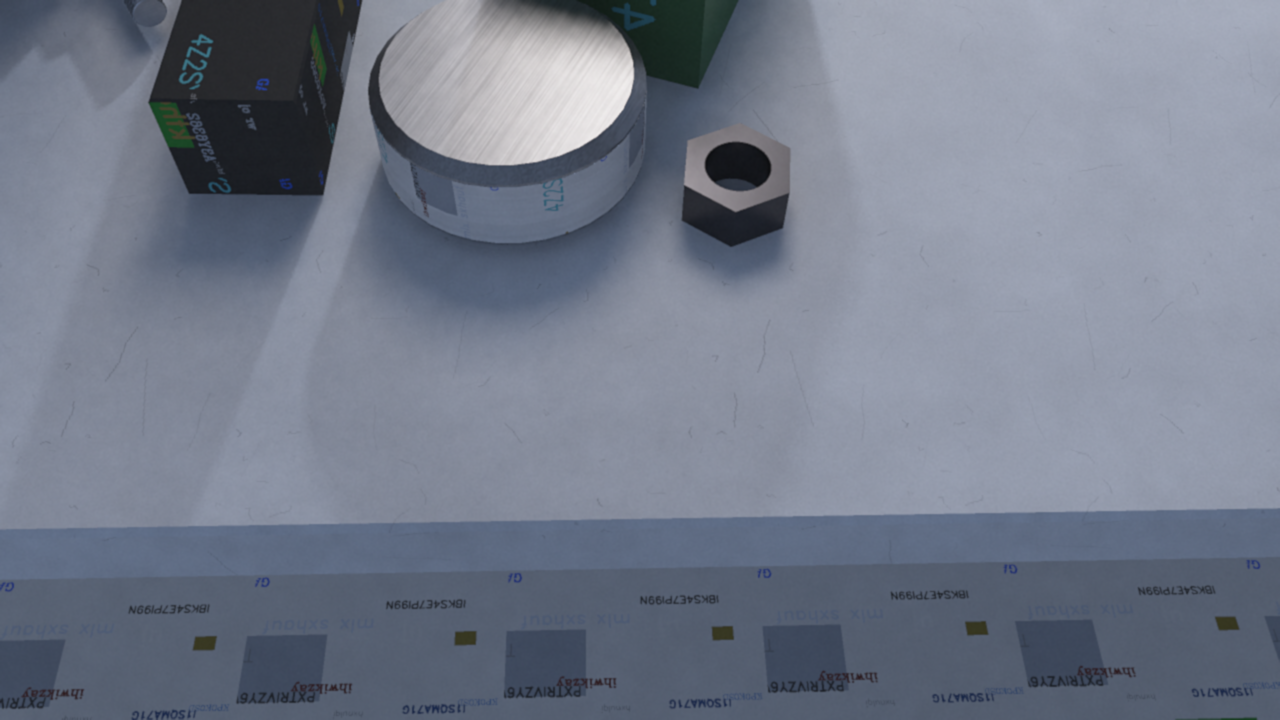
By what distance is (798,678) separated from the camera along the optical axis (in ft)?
3.86

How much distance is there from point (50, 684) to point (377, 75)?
1.03m

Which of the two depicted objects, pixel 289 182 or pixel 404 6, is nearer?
pixel 289 182

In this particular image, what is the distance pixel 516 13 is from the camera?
37.3 cm

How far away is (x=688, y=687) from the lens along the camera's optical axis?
3.840 ft

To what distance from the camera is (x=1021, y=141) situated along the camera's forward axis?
394mm

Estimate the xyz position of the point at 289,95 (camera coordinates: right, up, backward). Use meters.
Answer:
(-0.102, 0.077, -0.342)

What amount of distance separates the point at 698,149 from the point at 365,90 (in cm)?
12.0

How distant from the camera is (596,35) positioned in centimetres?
36.8

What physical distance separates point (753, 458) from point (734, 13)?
18.3 cm

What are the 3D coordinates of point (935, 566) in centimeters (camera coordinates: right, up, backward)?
(31.2, -21.8, -124.7)

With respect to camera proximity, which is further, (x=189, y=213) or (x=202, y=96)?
(x=189, y=213)

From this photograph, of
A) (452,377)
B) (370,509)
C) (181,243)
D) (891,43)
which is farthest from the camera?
(891,43)

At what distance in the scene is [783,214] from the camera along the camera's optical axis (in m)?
0.36

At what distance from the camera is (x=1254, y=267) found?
1.201 feet

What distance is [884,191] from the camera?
381 millimetres

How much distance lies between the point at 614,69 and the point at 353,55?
107 mm
